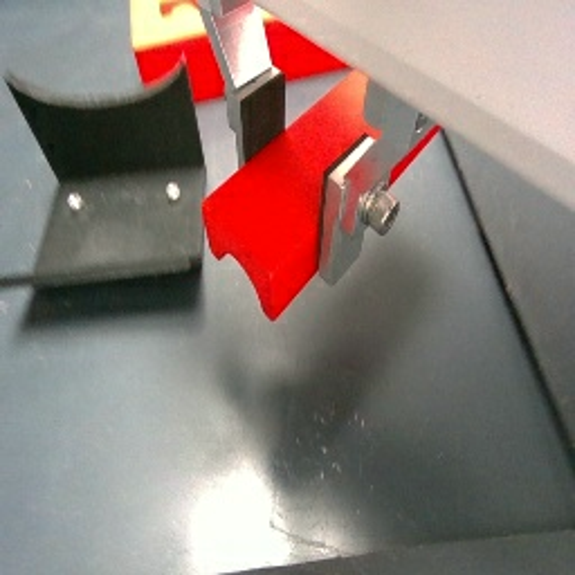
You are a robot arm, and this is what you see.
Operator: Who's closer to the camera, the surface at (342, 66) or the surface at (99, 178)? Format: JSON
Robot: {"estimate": "surface at (99, 178)"}
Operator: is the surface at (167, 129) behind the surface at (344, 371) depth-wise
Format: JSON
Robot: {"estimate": true}
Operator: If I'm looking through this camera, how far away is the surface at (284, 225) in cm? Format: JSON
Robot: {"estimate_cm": 13.5}
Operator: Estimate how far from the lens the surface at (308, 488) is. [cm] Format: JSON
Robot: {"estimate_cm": 18.6}
